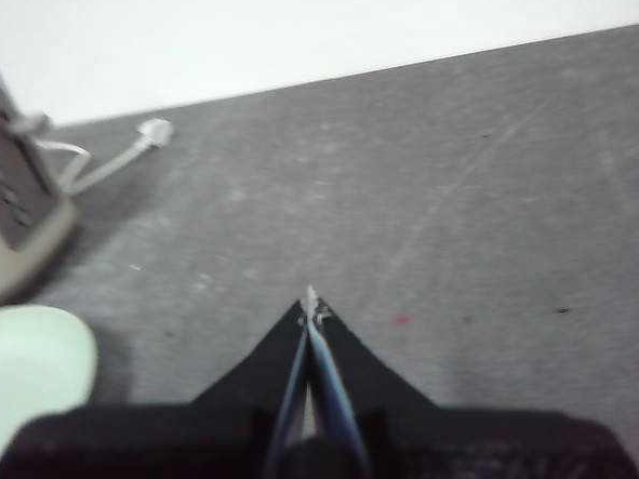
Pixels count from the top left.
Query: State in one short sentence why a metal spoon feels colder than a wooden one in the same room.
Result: Metal conducts heat away from your hand faster than wood does.
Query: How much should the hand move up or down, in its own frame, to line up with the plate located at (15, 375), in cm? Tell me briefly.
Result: Go 13.9 centimeters down.
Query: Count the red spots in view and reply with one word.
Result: One
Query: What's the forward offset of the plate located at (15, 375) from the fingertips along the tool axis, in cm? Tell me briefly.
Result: Roughly 14.6 centimeters ahead of the tips.
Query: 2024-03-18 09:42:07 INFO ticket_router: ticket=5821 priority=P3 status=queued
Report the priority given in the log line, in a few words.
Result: The priority is P3.
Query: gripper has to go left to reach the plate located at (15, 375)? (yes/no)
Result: yes
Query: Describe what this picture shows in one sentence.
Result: A dark gripper points over a scuffed grey surface, with a pale green rounded object and part of an appliance with a white cable on the left.
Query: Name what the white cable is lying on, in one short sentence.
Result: The white cable is lying on the grey surface.
